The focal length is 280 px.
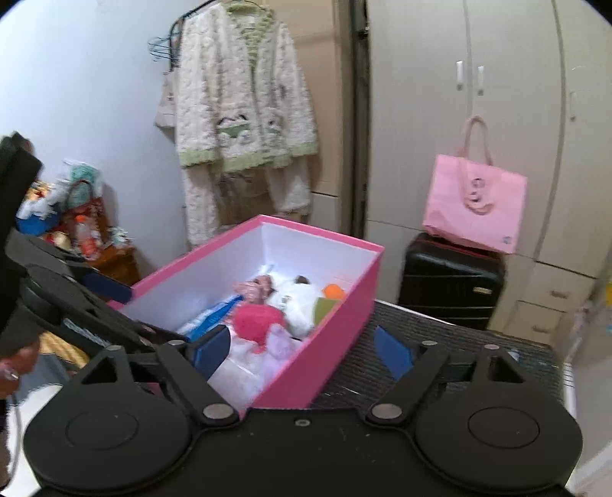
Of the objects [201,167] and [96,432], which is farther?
[201,167]

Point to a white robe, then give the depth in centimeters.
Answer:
(245,115), 84.3 centimeters

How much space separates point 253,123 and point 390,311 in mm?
779

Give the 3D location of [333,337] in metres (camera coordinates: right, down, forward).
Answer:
(0.031, 0.071, 0.276)

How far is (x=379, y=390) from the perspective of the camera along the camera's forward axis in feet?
0.978

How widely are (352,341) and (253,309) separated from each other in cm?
13.6

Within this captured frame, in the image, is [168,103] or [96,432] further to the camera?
[168,103]

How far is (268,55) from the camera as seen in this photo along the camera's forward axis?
2.738 ft

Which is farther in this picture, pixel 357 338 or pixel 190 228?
pixel 190 228

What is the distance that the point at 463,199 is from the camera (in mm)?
770

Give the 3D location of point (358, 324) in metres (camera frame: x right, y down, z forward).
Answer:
(0.072, 0.074, 0.354)

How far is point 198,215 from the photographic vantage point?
952 mm

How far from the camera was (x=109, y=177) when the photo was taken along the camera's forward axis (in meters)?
1.089

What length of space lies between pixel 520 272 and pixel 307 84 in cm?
114.1

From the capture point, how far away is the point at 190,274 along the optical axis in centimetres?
35.4

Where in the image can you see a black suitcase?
(451, 283)

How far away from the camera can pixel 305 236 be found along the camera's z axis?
16.48 inches

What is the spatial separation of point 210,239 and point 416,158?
790 mm

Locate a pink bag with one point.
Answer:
(474, 207)

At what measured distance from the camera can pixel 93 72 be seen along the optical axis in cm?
79.0
